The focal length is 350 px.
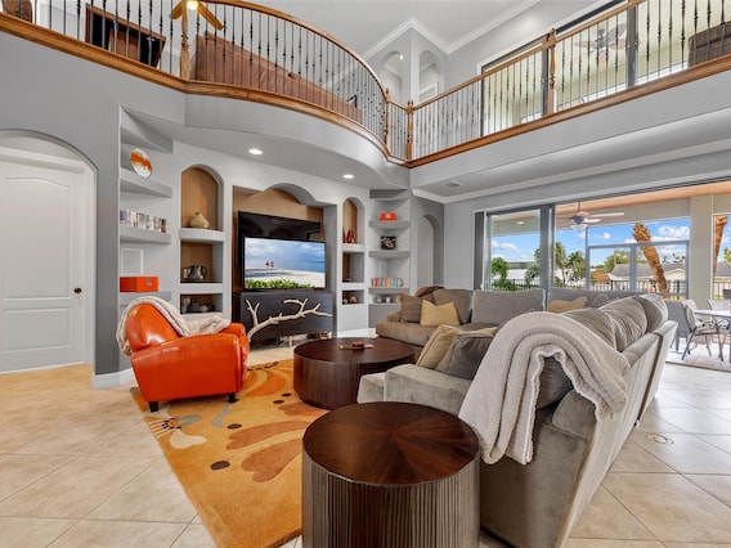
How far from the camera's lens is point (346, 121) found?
4.58 meters

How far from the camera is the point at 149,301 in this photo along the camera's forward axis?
2.91 m

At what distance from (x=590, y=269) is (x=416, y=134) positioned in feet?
12.8

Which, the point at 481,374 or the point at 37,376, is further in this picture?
the point at 37,376

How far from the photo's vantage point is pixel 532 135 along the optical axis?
4.24 meters

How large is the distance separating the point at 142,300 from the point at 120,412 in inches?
34.0

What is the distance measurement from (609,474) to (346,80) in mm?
8029

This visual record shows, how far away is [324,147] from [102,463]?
145 inches

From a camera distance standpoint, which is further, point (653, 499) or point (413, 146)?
point (413, 146)

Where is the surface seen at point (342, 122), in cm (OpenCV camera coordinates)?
(-28, -196, 453)

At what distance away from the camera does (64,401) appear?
2960 millimetres

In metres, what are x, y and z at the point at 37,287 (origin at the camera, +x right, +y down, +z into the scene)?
(-3.58, 0.15, 3.94)

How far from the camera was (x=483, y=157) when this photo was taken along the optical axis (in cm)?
478

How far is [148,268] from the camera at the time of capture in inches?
164

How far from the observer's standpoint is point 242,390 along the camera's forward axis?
3150 millimetres

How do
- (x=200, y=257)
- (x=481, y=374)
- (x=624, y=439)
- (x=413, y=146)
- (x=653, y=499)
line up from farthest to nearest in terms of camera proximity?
(x=413, y=146)
(x=200, y=257)
(x=624, y=439)
(x=653, y=499)
(x=481, y=374)

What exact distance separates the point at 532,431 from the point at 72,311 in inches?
195

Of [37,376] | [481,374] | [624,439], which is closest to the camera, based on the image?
[481,374]

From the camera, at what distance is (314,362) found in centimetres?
270

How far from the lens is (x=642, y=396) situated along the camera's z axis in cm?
226

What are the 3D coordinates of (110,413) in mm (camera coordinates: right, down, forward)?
(-1938, 1061, 2719)

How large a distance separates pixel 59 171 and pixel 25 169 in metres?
0.28
